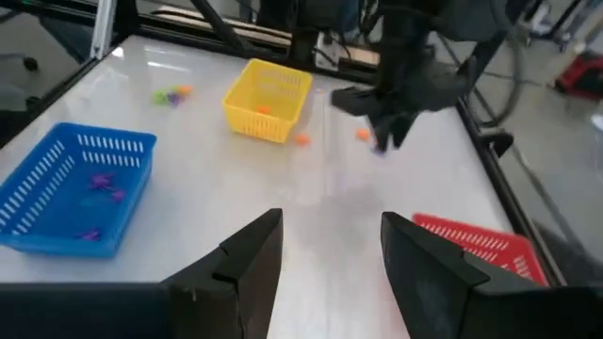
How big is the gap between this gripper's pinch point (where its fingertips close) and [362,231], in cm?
31.2

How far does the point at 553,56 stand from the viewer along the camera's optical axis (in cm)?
359.9

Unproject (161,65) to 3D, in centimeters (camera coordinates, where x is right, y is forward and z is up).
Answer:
(-28.0, 57.8, 19.9)

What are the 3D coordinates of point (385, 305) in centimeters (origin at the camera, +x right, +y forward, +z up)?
(8.8, 34.2, -15.3)

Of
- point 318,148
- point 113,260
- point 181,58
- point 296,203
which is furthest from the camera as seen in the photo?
point 181,58

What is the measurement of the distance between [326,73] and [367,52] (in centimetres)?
17.6

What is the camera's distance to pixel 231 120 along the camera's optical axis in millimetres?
458

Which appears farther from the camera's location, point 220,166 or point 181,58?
point 181,58

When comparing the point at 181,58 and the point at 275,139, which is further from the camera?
the point at 181,58

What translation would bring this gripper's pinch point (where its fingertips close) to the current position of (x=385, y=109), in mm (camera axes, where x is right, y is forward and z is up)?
(86, 268, 93)

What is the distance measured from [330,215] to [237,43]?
1.369ft

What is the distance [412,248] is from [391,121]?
1.104 ft

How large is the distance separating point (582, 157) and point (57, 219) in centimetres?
306.4

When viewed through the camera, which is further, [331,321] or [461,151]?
[461,151]

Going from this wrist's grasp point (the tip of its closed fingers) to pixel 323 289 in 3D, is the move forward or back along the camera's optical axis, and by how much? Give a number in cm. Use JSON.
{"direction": "forward", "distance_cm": 23.2}

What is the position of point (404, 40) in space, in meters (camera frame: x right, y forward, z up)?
(0.109, 0.344, 0.146)

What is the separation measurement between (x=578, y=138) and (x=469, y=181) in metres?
2.76

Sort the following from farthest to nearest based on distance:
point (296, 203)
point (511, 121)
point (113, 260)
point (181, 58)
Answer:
point (511, 121) > point (181, 58) > point (296, 203) > point (113, 260)

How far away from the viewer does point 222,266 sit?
0.07 m

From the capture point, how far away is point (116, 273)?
1.006ft

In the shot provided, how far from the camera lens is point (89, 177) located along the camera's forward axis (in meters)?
0.37

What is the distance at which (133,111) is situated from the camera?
47.8cm

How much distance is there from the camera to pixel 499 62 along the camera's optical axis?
3.32 meters

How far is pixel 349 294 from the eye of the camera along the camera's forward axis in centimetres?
34.2

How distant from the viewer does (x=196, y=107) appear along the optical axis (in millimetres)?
514

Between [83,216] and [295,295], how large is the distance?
252 mm

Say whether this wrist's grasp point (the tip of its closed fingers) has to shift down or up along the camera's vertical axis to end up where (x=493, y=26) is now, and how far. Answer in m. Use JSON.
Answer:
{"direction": "up", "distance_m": 0.166}
